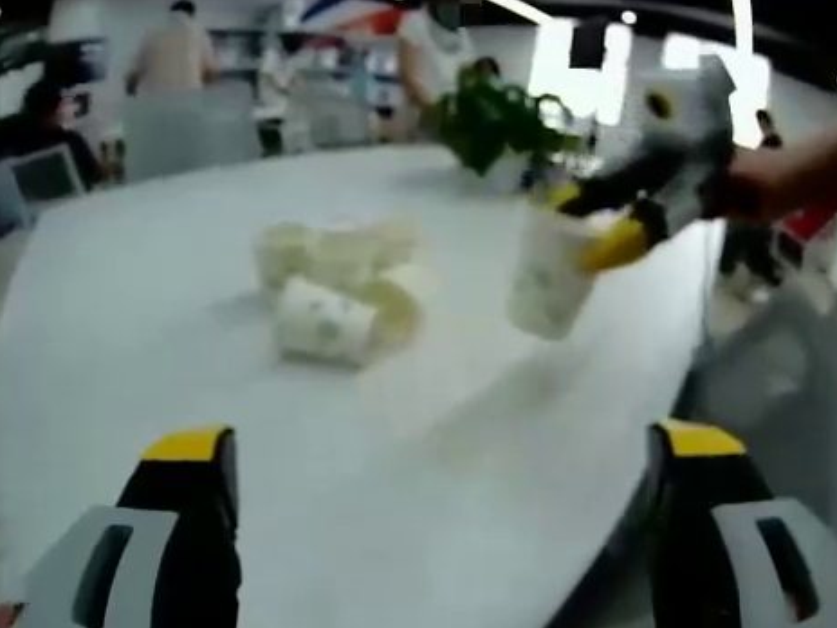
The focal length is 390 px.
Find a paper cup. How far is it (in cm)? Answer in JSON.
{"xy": [323, 323], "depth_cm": 32.0}
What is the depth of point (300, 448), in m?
0.255
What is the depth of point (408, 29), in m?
1.494
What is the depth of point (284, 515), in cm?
20.2
